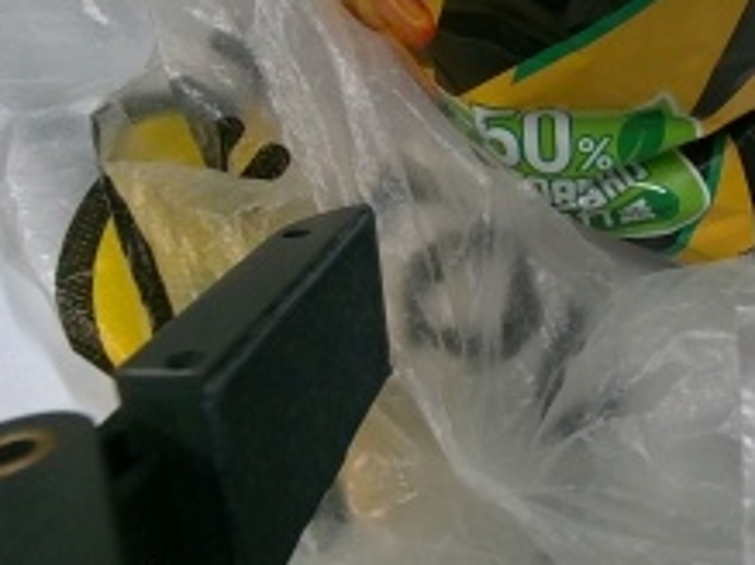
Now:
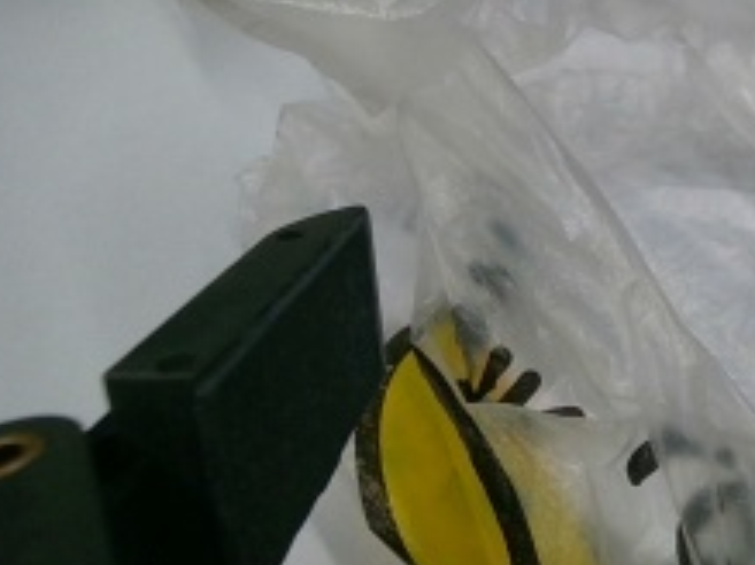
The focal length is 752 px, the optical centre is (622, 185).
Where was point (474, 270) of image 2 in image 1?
[211, 37]
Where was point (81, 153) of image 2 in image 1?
out of view
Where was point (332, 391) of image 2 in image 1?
on the gripper
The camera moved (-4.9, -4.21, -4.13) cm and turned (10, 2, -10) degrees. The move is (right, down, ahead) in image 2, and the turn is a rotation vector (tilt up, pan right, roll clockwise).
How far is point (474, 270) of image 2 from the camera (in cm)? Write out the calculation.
Match in image 1: (211, 37)
Lens distortion: small
Corrected for the turn = (211, 37) rotated by (-10, -2, 10) degrees = (209, 98)
Shift in x = 209 − 474 = -265 px
Pixels from centre = 209 − 622 = -413 px
Depth = (focal length × move right − pixels from centre × move ahead) / shift = (752 × (-4.9) − (-413) × (-4.13)) / (-265) = (-3684.8 − 1705.69) / (-265) = -5390.49 / (-265) = 20.3 cm
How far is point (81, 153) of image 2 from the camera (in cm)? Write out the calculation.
Match in image 1: out of view, so can't triangulate
Depth by eye ≈ 27.1 cm
